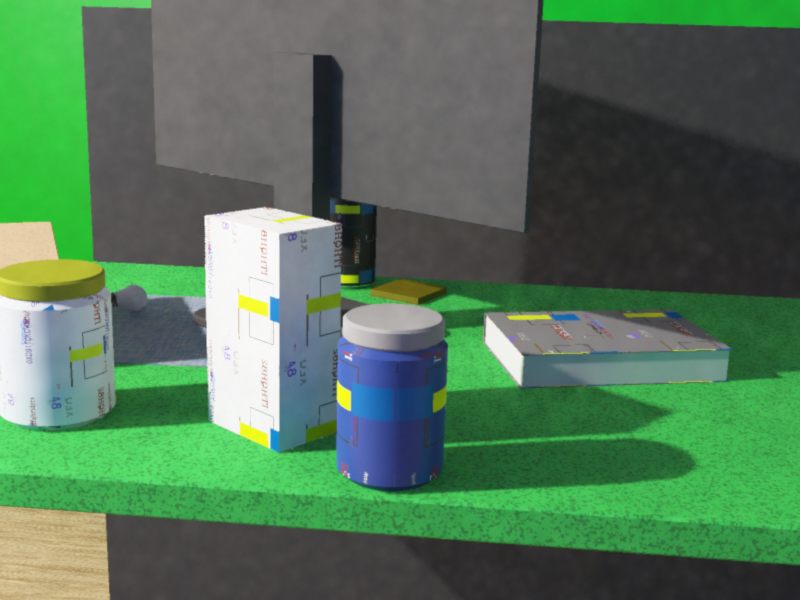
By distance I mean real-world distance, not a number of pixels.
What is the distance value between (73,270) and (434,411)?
12.44 inches

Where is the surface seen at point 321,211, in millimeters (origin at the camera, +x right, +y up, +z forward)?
(-78, 88, 1049)

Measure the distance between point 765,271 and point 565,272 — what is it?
28.0 cm

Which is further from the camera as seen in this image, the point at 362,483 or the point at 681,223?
the point at 681,223

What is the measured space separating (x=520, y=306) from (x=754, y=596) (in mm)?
730

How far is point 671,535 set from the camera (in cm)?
71.5

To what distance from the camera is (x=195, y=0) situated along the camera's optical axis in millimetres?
1138

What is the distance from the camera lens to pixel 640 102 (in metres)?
1.458

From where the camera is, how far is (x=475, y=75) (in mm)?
913

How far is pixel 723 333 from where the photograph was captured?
3.739 ft

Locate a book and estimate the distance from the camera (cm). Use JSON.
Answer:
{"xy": [603, 348], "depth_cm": 96.9}

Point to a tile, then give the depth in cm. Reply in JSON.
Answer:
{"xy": [408, 291], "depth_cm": 124.1}

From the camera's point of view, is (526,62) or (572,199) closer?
(526,62)

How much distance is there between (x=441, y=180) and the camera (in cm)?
95.9

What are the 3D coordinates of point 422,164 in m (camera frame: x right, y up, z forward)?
(0.021, 0.124, 0.970)

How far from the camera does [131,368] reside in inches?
38.35

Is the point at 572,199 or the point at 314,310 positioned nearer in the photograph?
the point at 314,310

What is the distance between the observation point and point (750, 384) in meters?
0.981

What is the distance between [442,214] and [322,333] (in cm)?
21.4
